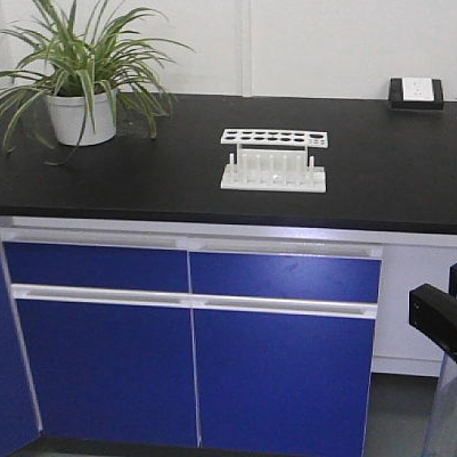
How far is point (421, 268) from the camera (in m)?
1.519
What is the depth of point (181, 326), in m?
1.242
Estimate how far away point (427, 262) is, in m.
1.506
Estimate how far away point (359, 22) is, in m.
1.615
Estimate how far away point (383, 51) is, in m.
1.636
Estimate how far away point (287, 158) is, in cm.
118.7
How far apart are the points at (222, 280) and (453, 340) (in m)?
0.933
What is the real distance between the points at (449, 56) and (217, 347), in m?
1.050
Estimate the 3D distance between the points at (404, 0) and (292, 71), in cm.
37.3
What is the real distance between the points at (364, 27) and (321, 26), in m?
0.121
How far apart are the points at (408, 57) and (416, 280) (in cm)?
64.4
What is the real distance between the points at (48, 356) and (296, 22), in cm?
110.4
